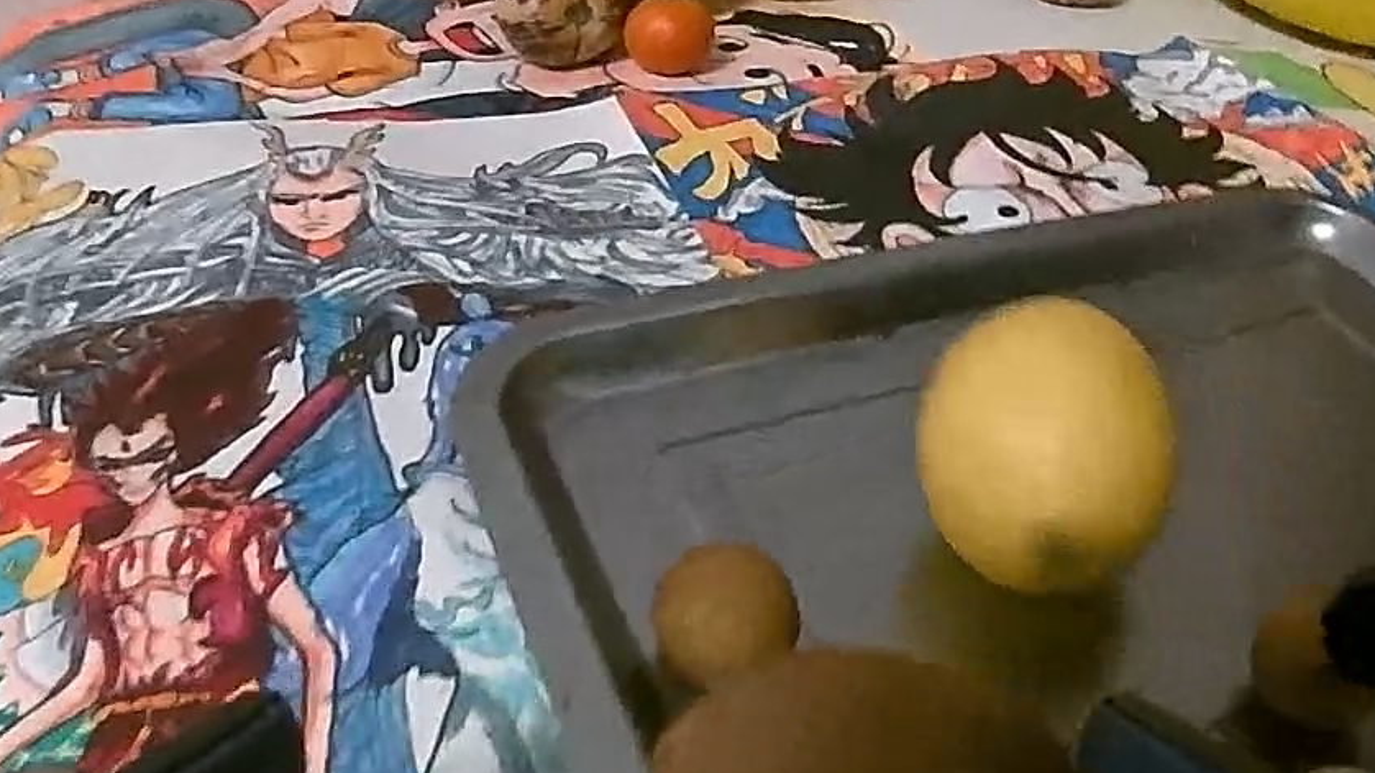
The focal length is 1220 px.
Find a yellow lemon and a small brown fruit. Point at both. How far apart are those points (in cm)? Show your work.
Yellow lemon: pixel (1046, 463), depth ≈ 21.8 cm
Small brown fruit: pixel (726, 611), depth ≈ 21.8 cm
Offset across the image ≈ 6.5 cm
Depth offset = 21.8 - 21.8 = 0.0 cm
Total distance = sqrt(offset across the image^2 + depth offset^2) = sqrt(6.5^2 + 0.0^2) = 6.5 cm
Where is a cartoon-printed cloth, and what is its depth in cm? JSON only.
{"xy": [287, 320], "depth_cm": 30.4}
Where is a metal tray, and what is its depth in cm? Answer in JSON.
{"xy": [1305, 320], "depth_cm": 33.3}
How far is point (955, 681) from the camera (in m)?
0.167
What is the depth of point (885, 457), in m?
0.282
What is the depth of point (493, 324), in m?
0.313
